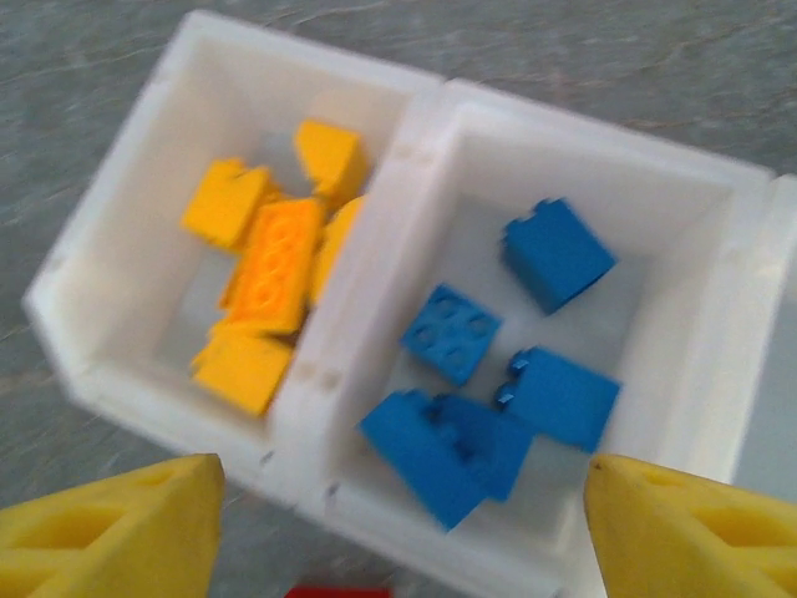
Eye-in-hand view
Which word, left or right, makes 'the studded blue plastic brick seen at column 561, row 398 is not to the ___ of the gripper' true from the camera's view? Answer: Left
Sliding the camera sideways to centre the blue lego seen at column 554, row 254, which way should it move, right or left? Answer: Right
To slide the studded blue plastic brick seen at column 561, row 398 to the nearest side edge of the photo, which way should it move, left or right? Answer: Right
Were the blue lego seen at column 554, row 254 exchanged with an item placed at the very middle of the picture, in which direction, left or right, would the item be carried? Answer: Right
